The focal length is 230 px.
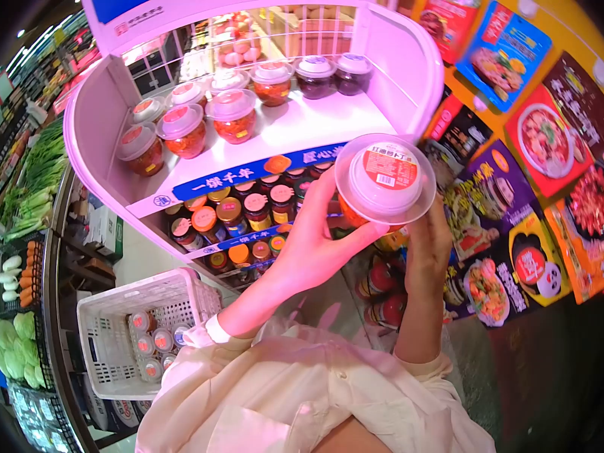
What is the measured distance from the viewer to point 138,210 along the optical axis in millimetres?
356

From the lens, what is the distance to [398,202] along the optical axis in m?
0.203

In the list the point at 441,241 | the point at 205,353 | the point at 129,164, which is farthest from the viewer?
the point at 129,164

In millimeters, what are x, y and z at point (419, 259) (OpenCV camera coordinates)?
(115, 31, 205)

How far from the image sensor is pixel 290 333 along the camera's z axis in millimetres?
422

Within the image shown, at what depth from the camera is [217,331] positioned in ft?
0.859

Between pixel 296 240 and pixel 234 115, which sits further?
pixel 234 115

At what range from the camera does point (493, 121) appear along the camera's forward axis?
0.337 meters

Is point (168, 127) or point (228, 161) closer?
point (168, 127)

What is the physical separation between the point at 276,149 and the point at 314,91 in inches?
7.62

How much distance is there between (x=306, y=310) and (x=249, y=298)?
1.131 meters

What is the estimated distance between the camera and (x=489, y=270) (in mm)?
398

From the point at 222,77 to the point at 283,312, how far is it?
1.182 meters

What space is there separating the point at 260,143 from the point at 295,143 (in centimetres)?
7.4

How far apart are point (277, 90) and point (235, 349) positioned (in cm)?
50.0

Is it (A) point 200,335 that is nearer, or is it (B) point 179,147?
(A) point 200,335

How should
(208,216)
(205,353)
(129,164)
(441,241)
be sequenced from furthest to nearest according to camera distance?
(208,216) → (129,164) → (205,353) → (441,241)

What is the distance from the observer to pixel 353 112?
0.501 metres

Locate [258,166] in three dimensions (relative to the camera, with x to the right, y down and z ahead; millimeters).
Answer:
(-77, -106, 395)

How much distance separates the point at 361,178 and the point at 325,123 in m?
0.331

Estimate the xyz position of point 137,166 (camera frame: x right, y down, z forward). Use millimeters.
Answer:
(-328, -124, 365)

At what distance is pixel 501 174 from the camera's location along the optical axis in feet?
1.169

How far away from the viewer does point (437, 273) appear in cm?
20.4
